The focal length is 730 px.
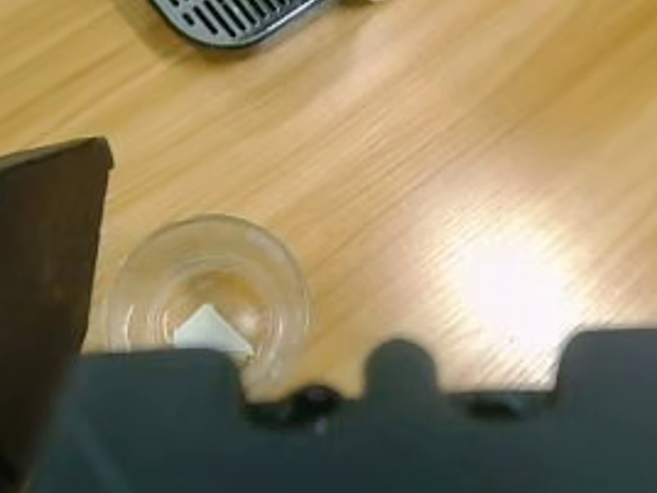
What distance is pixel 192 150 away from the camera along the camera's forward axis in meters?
0.353

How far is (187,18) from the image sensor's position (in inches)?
13.29

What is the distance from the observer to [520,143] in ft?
1.233

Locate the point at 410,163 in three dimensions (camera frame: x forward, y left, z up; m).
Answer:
(0.366, -0.042, 0.043)

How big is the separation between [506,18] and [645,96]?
90 mm

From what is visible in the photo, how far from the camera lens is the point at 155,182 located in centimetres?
34.9

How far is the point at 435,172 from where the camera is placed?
1.205 feet

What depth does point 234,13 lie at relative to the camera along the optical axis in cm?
33.9

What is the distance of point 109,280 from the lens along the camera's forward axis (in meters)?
0.340

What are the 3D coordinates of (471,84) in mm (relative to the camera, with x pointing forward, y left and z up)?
(377, -76, 86)

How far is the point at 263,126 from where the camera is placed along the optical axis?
1.180ft

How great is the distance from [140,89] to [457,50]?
164 millimetres

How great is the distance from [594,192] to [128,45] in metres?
0.249

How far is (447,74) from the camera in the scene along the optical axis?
0.376m

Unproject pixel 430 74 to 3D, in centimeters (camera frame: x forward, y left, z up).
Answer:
(37.5, -5.4, 9.0)
